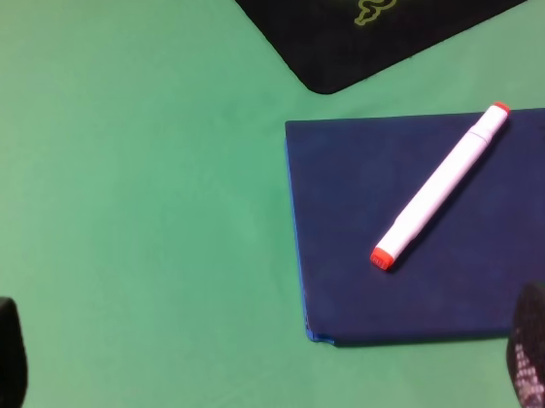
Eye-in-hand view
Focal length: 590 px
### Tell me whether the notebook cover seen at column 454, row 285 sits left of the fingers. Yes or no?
no

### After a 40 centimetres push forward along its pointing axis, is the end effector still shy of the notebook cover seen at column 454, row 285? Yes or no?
no

